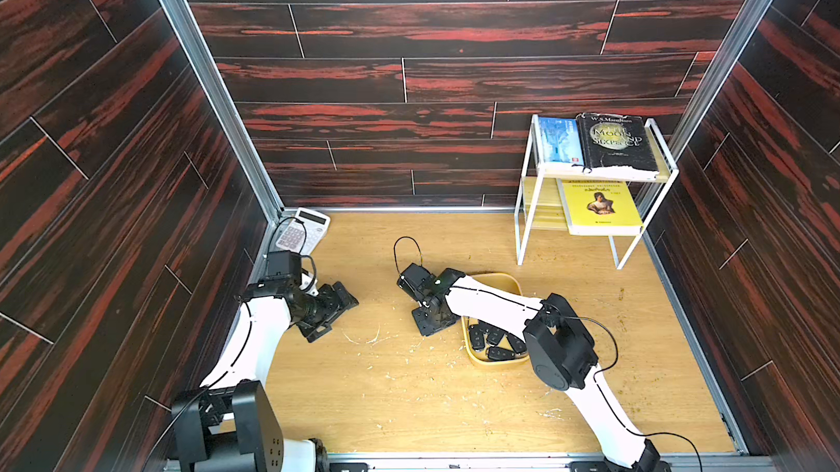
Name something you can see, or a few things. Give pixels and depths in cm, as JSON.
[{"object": "white wire shelf rack", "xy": [602, 177], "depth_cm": 83.4}, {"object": "yellow paperback book", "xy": [591, 207], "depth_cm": 97.2}, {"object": "blue white book", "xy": [560, 143], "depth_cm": 89.1}, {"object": "black hardcover book", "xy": [606, 140], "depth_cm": 89.0}]
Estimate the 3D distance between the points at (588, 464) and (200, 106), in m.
1.161
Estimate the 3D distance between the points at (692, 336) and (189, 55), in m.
1.407
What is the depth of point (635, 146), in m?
0.875
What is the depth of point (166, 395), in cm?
77.3
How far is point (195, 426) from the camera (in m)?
0.418
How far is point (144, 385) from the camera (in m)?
0.719
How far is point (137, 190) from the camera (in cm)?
70.1
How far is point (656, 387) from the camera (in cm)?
87.8
